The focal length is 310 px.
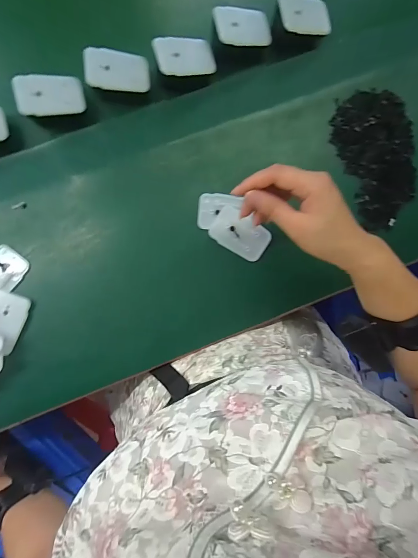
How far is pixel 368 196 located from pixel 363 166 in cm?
3.7

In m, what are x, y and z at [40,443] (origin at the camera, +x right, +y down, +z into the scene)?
(-0.248, 0.243, 0.458)

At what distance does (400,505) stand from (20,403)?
0.379 meters

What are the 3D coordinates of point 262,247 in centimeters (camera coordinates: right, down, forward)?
(6.6, -3.8, 38.3)

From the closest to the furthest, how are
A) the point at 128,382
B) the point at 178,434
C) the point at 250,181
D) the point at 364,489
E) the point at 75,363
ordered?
the point at 364,489 → the point at 178,434 → the point at 250,181 → the point at 75,363 → the point at 128,382

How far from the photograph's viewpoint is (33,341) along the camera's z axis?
37.0 centimetres

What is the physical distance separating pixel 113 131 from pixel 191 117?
97 millimetres

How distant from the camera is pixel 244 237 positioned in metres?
0.378

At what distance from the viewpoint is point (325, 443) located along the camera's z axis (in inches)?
7.63

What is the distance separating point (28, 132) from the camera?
391mm

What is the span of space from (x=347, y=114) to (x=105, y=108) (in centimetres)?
30.2

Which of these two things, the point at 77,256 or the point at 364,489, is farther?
the point at 77,256

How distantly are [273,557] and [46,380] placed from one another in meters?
0.327

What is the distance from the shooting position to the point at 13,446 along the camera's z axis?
0.432 metres

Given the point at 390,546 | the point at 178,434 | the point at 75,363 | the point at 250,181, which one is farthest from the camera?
the point at 75,363

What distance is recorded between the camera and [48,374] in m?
0.380

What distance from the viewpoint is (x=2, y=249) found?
364 mm

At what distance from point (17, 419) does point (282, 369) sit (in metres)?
0.314

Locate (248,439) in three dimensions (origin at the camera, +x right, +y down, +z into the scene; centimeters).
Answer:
(2.5, 10.4, 20.2)

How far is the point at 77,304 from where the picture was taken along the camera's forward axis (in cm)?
39.0

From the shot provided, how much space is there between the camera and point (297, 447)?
18.9 cm

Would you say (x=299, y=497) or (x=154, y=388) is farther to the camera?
(x=154, y=388)

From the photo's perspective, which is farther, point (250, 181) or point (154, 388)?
point (154, 388)
